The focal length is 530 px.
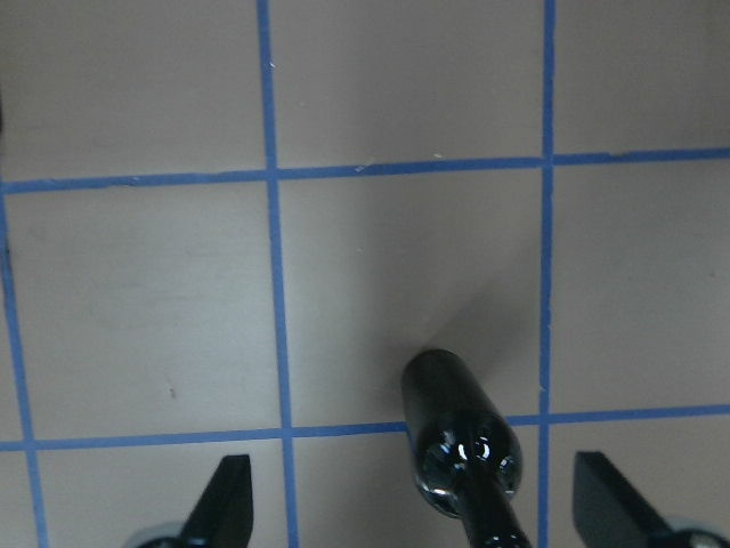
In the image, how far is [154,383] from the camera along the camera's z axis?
18.40 inches

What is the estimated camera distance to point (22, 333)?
0.455m

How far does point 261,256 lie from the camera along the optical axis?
452mm

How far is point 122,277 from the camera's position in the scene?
45.0cm

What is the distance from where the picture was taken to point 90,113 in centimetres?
42.6

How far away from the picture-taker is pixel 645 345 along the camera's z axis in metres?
0.482

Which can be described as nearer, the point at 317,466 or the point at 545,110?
the point at 545,110

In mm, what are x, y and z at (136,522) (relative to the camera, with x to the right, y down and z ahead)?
(-217, 232, 489)

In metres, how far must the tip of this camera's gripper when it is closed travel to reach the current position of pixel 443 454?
0.159

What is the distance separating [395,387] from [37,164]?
35.6 cm

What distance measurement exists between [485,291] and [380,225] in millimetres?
110

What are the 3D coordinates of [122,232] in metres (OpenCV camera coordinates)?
(-0.208, -0.034, 0.443)

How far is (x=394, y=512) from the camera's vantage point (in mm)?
500

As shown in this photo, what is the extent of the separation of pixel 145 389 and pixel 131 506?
0.115 meters

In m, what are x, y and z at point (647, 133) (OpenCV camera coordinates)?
(0.236, -0.119, 0.448)

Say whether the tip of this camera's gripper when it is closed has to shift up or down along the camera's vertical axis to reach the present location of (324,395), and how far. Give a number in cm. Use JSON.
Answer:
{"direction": "down", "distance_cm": 5.2}

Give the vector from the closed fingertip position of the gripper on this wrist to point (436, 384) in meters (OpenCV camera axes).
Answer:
(0.037, 0.023, 0.226)

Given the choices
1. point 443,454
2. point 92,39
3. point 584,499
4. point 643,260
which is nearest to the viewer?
point 584,499

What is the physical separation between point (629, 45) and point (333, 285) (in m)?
0.318

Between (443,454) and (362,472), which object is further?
(362,472)

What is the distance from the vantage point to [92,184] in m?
0.436

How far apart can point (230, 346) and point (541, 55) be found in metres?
0.360

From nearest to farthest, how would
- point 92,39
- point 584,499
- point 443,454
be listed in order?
1. point 584,499
2. point 443,454
3. point 92,39

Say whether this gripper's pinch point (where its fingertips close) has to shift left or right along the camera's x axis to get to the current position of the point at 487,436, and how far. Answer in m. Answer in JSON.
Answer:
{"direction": "right", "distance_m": 0.058}

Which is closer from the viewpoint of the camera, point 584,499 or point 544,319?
point 584,499

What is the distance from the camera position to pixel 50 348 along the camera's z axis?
1.502 feet

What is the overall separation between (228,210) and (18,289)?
192mm
